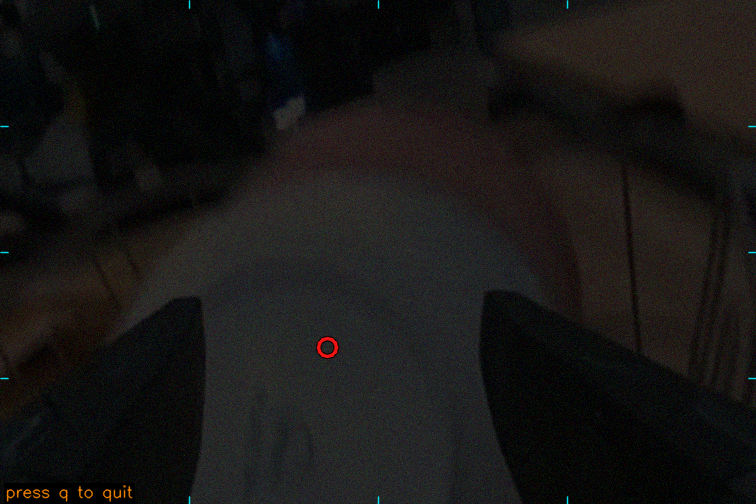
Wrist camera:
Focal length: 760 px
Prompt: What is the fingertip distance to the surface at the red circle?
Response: 0.184 meters

